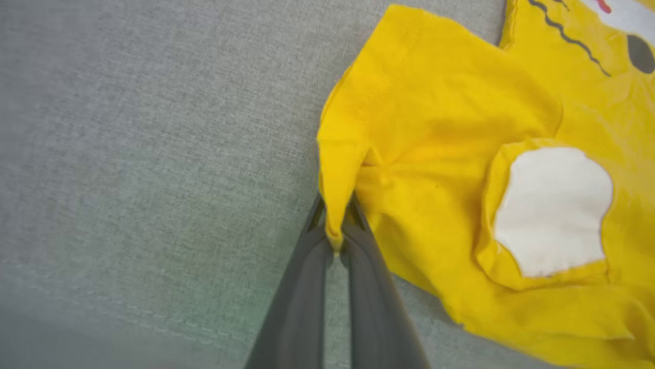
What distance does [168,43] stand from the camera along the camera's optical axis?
11.3 centimetres

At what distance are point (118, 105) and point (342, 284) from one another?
12.3 cm

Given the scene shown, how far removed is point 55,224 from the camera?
0.310 ft

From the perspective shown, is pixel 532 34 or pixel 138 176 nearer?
pixel 138 176

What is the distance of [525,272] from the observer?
4.21 inches

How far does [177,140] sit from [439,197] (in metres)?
0.114

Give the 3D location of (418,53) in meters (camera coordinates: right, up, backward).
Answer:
(0.043, 0.057, -0.117)

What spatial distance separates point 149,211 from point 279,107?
69mm

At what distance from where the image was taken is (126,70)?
10.8 centimetres

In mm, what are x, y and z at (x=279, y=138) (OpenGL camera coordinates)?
(-21, 16, -109)

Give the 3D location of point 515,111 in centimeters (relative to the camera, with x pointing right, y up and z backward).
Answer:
(9.1, 3.0, -11.8)

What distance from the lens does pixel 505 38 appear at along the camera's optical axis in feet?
0.463

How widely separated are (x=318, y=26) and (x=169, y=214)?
11.1cm

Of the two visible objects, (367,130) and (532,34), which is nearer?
(367,130)

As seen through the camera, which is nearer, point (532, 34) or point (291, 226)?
point (291, 226)

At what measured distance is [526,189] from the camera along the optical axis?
0.351ft

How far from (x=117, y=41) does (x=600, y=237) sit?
0.816ft

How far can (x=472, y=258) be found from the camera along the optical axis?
10.6cm

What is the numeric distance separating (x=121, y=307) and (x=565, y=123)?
0.733 feet

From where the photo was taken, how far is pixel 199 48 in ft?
0.373

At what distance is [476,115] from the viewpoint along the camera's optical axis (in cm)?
11.4
